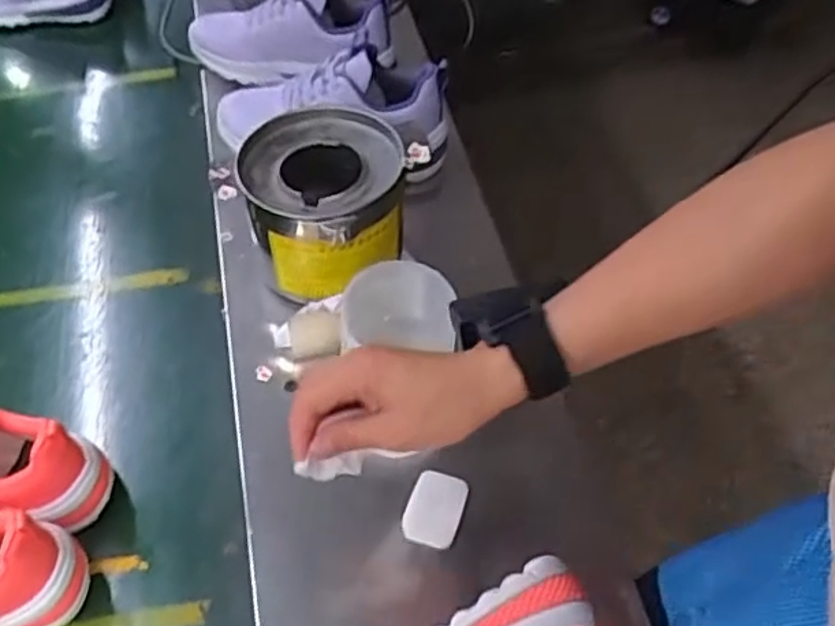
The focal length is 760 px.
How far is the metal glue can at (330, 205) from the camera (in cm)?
69.2
